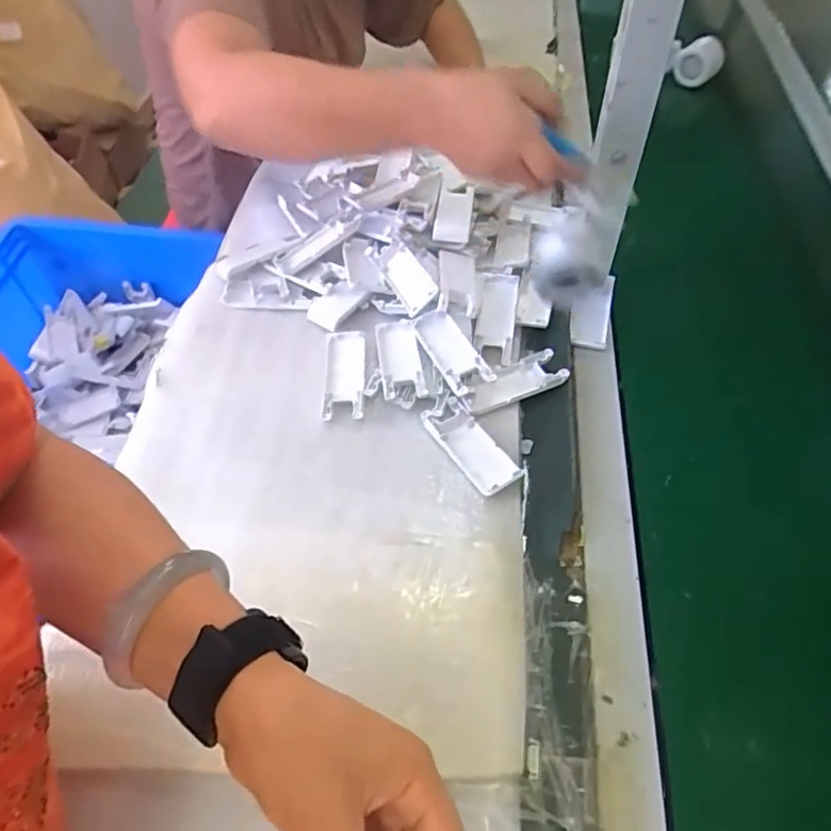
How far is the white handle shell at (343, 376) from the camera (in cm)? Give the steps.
Edges: (335, 332), (330, 420)
Real size ≈ 8.5 cm
Size in the image = √((335 − 330)² + (420 − 332)²) = 88 px
Focal length ≈ 620 px
Depth = focal length × real size ÷ size in the image = 620 × 8.5 ÷ 88 = 59.9 cm
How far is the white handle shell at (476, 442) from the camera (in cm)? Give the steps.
Edges: (433, 407), (506, 487)
Real size ≈ 9.6 cm
Size in the image = √((506 − 433)² + (487 − 407)²) = 108 px
Depth = focal length × real size ÷ size in the image = 620 × 9.6 ÷ 108 = 55.1 cm
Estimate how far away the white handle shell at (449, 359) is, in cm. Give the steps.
Edges: (419, 316), (472, 391)
Real size ≈ 8.8 cm
Size in the image = √((472 − 419)² + (391 − 316)²) = 92 px
Depth = focal length × real size ÷ size in the image = 620 × 8.8 ÷ 92 = 59.3 cm
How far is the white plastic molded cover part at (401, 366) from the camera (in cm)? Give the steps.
Edges: (396, 321), (410, 403)
Real size ≈ 8.1 cm
Size in the image = √((410 − 396)² + (403 − 321)²) = 83 px
Depth = focal length × real size ÷ size in the image = 620 × 8.1 ÷ 83 = 60.5 cm
